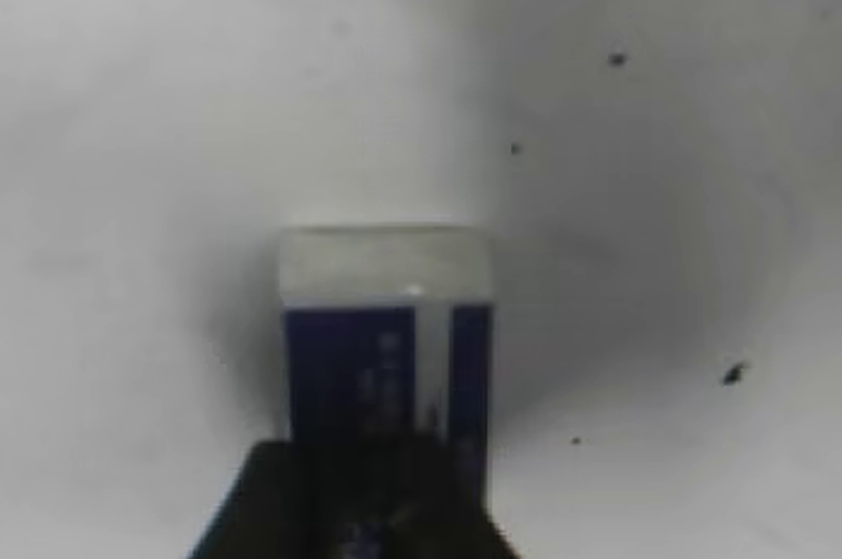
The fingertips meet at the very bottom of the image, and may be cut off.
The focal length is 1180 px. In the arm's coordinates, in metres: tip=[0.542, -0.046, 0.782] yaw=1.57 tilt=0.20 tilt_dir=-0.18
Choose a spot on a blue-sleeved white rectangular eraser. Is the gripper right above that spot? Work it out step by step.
Blue-sleeved white rectangular eraser: at (387, 355)
Where the gripper would land: (350, 532)
Offset right in the picture: about 0.003 m
Offset up in the picture: about 0.022 m
Picture right, in the arm's axes = (cos(yaw), sin(yaw)) = (cos(1.57), sin(1.57)) = (0.001, 1.000)
Picture up, in the arm's axes = (-sin(yaw), cos(yaw)) = (-1.000, 0.001)
Move = offset right * picture right + offset up * picture up = 0.003 * (0.001, 1.000) + 0.022 * (-1.000, 0.001) = (-0.022, 0.003) m
Goal = tip + move = (0.542, -0.046) + (-0.022, 0.003) = (0.520, -0.043) m
Distance to move = sqrt((-0.022)^2 + 0.003^2) = 0.022 m
Lined up (within 0.02 m)? 0.022 >= 0.02, so no
